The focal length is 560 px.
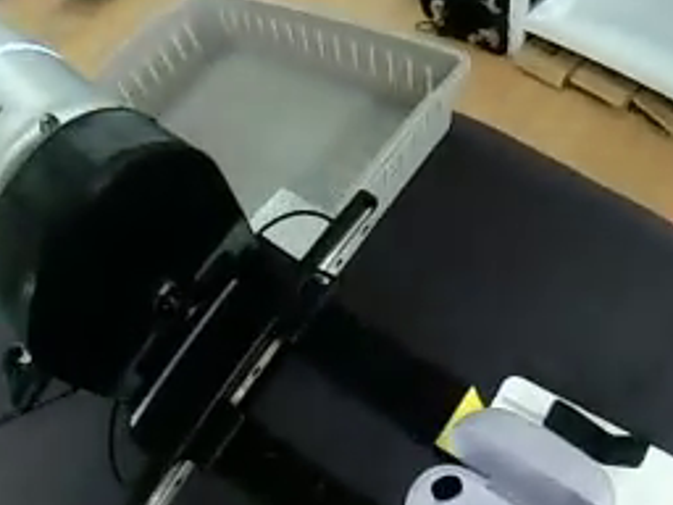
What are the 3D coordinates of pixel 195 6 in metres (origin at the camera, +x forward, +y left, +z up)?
(0.563, 0.166, 0.272)

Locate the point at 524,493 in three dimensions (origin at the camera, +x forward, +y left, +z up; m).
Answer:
(0.127, -0.047, -0.061)

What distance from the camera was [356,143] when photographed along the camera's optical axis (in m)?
0.497

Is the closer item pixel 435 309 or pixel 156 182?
pixel 156 182

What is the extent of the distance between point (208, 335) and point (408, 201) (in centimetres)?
30.9

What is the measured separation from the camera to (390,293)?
16.36 inches

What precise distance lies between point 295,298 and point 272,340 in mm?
15

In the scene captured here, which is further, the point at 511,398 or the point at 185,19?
the point at 185,19

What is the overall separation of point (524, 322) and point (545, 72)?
1305 millimetres

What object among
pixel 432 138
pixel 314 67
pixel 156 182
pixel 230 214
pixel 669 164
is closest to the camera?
pixel 156 182

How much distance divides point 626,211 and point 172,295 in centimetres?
39.2

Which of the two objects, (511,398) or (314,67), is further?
(314,67)

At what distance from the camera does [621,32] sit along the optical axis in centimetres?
136.3

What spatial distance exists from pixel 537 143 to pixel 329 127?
3.329 feet

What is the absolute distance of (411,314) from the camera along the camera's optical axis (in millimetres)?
403

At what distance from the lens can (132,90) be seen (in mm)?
547

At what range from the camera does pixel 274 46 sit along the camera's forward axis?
0.558m

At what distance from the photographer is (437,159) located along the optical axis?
47.3 cm

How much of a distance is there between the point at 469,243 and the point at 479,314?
0.062 meters

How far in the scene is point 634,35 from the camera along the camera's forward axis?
4.440 ft

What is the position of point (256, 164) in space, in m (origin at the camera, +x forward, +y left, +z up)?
(0.508, 0.075, 0.082)

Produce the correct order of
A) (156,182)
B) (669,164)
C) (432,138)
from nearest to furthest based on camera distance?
(156,182), (432,138), (669,164)

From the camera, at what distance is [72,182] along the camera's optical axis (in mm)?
114
